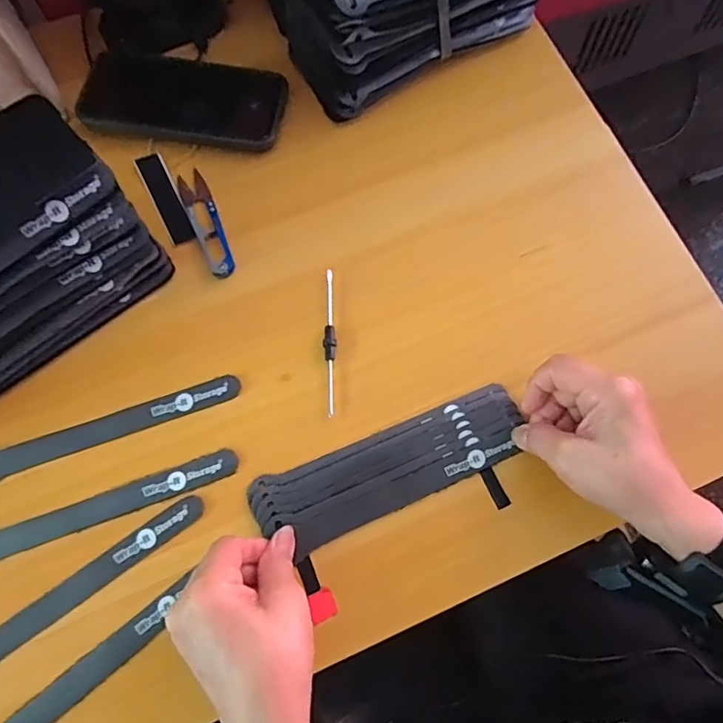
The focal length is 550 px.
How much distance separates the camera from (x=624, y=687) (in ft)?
1.290

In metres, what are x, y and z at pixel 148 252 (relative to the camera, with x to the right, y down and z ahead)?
(-0.156, -0.078, 0.422)

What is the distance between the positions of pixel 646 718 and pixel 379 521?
0.254 meters

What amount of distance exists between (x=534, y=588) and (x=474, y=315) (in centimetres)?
23.1

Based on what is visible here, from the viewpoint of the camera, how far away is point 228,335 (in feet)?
1.395

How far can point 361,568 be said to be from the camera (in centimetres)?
36.9

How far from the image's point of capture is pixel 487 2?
1.530ft

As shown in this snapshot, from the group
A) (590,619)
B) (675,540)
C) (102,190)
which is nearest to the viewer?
(675,540)

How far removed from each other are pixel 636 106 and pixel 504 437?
966mm

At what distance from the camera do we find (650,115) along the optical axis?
1071 millimetres

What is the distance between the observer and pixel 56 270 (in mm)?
384

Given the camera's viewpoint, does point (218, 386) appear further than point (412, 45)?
No

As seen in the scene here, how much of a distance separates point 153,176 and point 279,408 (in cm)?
22.6

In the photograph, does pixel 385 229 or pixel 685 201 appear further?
pixel 685 201

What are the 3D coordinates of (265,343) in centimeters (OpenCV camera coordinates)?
(-7.1, -1.1, 42.0)

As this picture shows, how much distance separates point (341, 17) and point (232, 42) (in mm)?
149

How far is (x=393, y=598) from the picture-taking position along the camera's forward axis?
0.367 metres

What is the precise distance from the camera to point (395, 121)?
1.582ft

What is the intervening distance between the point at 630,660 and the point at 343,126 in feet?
1.613

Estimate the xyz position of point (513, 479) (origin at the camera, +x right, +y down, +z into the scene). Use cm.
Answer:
(10.9, 8.6, 38.0)

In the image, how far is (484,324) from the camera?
16.74 inches

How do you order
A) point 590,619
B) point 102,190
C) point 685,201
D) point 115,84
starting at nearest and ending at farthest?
1. point 102,190
2. point 590,619
3. point 115,84
4. point 685,201

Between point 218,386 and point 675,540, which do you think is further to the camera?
point 218,386
